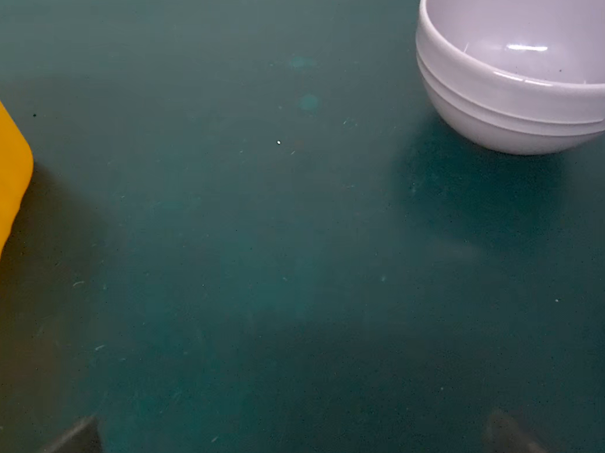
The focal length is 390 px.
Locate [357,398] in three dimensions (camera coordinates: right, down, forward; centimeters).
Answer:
(2.2, 6.6, 16.5)

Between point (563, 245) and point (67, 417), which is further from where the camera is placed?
point (563, 245)

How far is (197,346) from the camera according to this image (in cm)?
17.7

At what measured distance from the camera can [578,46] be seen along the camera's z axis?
23.6 centimetres

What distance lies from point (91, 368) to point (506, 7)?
29.3 centimetres

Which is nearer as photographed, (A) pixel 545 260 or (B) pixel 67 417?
(B) pixel 67 417

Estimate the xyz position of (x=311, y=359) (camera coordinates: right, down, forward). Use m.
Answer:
(0.004, 0.054, 0.174)

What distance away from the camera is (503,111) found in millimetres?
192

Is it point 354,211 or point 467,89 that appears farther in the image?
point 354,211

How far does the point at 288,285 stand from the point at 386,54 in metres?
0.199

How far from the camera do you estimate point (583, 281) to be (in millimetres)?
194

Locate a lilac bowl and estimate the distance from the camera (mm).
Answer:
[552, 51], 244 mm

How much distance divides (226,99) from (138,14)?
6.29 inches

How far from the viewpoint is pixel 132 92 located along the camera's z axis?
285 mm

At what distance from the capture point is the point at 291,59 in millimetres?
303

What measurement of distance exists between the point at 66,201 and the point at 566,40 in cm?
31.0

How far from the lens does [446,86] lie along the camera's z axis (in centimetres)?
20.5

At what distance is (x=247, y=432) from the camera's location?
157 millimetres
